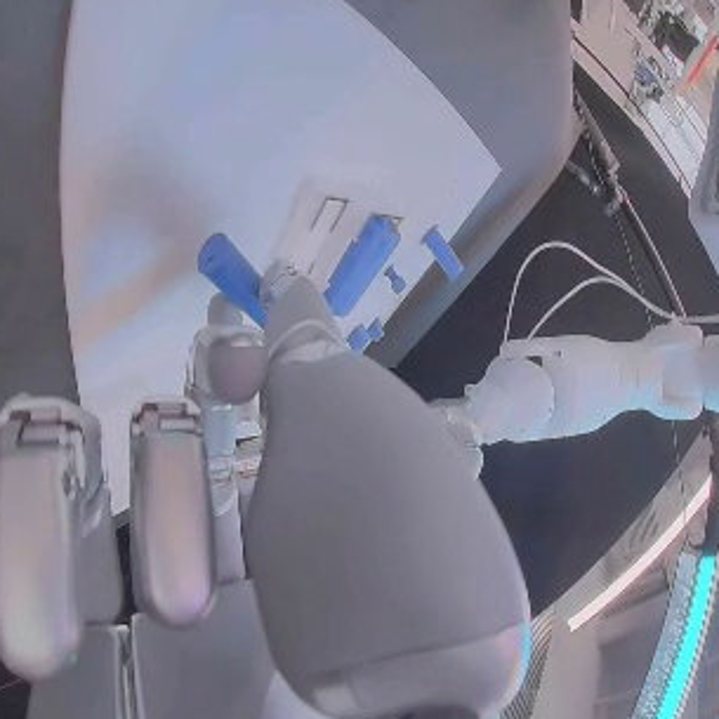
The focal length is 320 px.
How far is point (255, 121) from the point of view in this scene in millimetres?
103

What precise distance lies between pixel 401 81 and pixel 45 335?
0.192m

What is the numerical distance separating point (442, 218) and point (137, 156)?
0.281 metres

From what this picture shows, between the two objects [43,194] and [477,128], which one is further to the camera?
[477,128]

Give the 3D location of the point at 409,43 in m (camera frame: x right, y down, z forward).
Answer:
(0.029, -0.119, 0.125)

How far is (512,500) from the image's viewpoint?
1.004 meters

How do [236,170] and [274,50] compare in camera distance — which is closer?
[274,50]

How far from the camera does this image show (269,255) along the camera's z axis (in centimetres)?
16.5

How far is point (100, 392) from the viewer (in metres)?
0.134

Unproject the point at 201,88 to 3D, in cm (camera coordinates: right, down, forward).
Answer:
(-4.6, -7.1, 7.9)

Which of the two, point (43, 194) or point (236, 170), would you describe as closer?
point (43, 194)

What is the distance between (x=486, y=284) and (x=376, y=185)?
65.7cm

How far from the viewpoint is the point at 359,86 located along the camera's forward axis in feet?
0.410

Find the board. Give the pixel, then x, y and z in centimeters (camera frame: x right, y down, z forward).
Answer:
[213,83], at (-4.3, -7.3, 8.1)

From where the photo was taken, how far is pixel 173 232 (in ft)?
0.358

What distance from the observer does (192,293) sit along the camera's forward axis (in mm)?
141

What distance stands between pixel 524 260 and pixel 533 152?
376 millimetres

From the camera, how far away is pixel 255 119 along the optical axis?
0.335 feet
